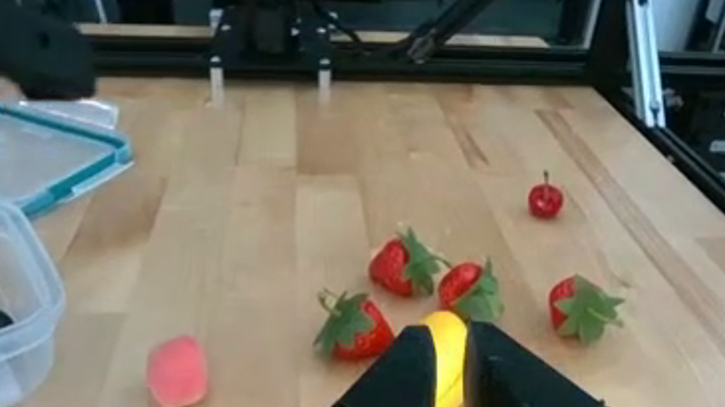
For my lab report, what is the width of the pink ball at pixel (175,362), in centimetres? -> approx. 2.7 cm
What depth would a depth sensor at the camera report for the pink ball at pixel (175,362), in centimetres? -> approx. 29.2 cm
